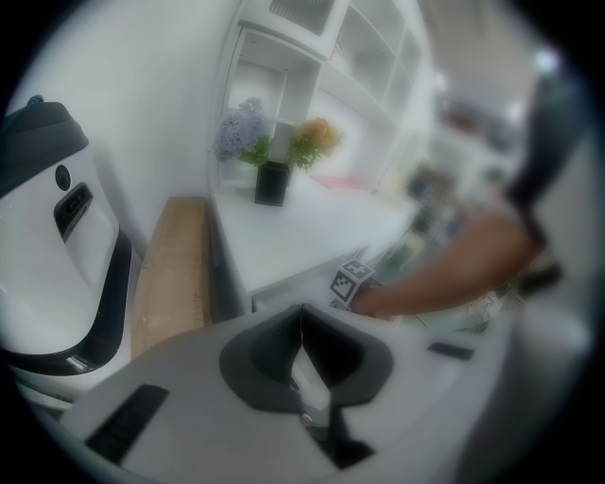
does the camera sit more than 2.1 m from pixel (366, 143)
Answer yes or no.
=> No
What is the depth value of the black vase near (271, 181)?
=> It's about 0.387 m away.
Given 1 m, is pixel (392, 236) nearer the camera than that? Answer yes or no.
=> Yes
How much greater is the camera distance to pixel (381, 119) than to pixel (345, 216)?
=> By about 0.146 m.
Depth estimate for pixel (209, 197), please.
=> Somewhere near 0.586 m.
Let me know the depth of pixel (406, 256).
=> I'd estimate 1.908 m.
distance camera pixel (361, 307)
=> Looks like 0.274 m.
